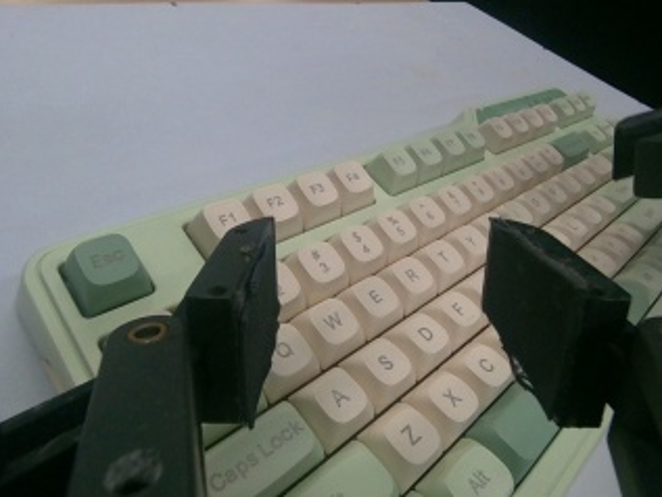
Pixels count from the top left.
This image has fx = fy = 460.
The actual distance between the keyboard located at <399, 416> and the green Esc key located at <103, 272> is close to 88 mm.
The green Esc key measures 20 mm across.
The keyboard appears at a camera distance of 121 mm.
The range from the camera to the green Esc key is 119 mm.
